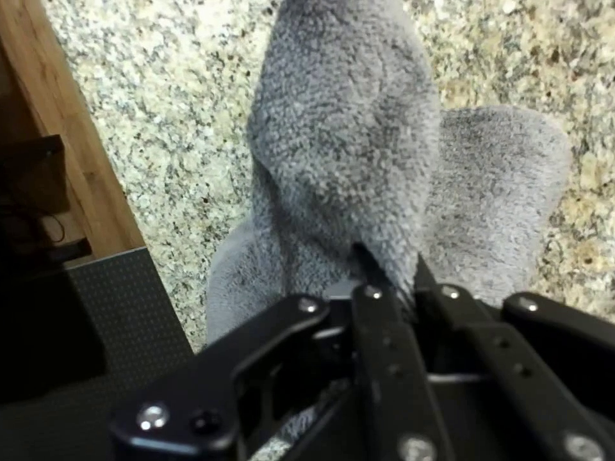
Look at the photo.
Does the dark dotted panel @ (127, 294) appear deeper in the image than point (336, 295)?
Yes
